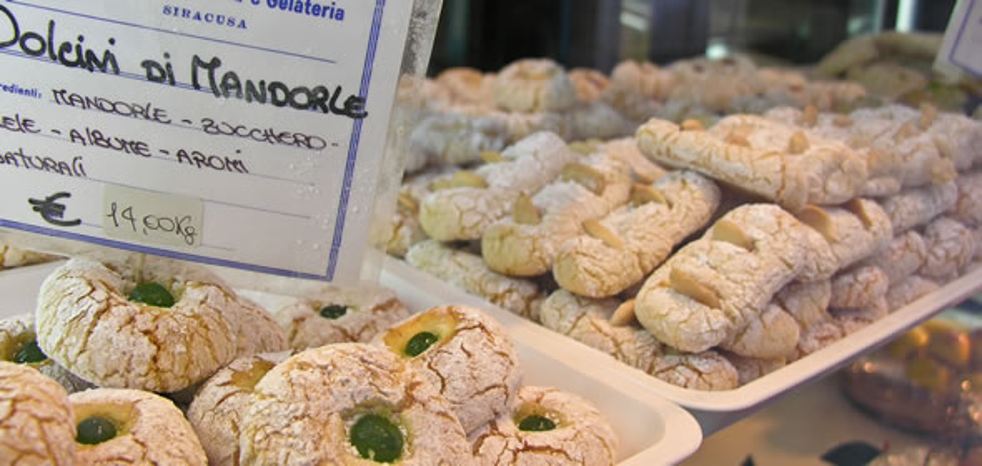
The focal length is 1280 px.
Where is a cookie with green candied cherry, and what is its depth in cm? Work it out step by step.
Pixel: (460, 360)
Endpoints: (405, 320), (513, 400)
Size in the image = √((513 − 405)² + (400 − 320)²) = 134 px
Real size ≈ 3.9 cm
Depth = focal length × real size ÷ size in the image = 1280 × 3.9 ÷ 134 = 37.3 cm
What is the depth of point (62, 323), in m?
0.344
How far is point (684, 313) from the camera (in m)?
0.418
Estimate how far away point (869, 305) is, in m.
0.486
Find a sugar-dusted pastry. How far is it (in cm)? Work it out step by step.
Pixel: (137, 323)
Endpoints: (37, 313), (245, 337)
Size in the image = √((245 − 37)² + (337 − 313)²) = 209 px
Real size ≈ 5.7 cm
Depth = focal length × real size ÷ size in the image = 1280 × 5.7 ÷ 209 = 34.9 cm
